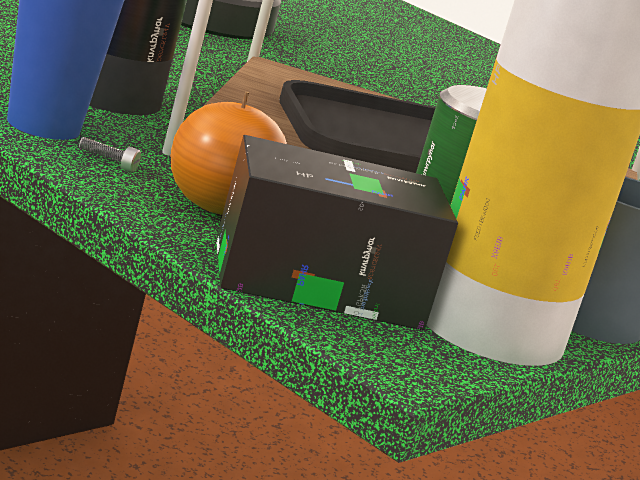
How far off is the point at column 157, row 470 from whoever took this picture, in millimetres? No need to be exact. 2632 mm
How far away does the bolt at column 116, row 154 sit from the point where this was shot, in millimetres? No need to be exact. 1045 mm
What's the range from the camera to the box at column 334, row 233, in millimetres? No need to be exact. 903 mm
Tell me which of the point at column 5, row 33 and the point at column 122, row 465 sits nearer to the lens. the point at column 5, row 33
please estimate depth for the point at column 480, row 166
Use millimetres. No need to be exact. 902 mm
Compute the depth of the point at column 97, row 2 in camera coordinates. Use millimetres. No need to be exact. 1032 mm
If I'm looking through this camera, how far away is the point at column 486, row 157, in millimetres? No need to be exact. 898 mm
